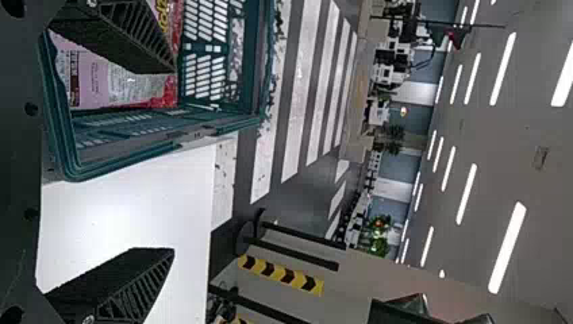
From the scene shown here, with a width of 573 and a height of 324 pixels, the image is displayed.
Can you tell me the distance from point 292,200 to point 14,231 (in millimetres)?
3854

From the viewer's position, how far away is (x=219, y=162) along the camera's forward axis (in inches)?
80.61

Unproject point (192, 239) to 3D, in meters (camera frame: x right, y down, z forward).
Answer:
(-0.196, 0.165, 0.608)

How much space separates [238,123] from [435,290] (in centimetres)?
286.3

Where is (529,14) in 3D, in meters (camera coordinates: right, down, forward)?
(3.847, -2.332, 4.615)

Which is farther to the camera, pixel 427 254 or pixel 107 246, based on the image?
pixel 427 254

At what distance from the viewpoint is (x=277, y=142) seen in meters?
3.00

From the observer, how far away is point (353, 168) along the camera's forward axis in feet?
32.54

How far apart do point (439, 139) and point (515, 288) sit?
7.99m

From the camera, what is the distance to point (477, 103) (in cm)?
641.8

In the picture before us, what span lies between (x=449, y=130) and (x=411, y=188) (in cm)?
592.9

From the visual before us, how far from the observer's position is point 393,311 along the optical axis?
157.8 cm

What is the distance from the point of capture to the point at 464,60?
892.9 cm

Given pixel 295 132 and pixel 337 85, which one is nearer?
pixel 295 132

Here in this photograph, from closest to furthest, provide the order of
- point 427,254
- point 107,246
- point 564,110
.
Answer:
1. point 107,246
2. point 564,110
3. point 427,254

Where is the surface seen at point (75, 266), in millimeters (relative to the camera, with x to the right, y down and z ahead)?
(-272, 137, 373)

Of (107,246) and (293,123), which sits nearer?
(107,246)

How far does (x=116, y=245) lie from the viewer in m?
0.43

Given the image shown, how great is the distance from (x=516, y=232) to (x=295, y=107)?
298.9 cm

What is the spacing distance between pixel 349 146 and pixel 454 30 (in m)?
2.98

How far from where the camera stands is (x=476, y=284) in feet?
14.07

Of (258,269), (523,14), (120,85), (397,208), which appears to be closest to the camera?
(120,85)

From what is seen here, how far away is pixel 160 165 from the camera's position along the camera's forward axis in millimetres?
478
